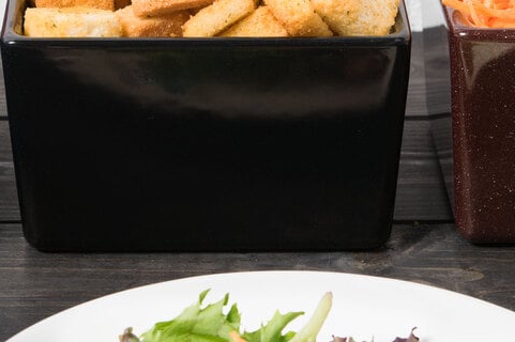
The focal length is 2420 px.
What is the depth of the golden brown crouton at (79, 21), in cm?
88.4
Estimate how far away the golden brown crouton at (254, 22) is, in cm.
89.0
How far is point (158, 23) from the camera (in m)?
0.89
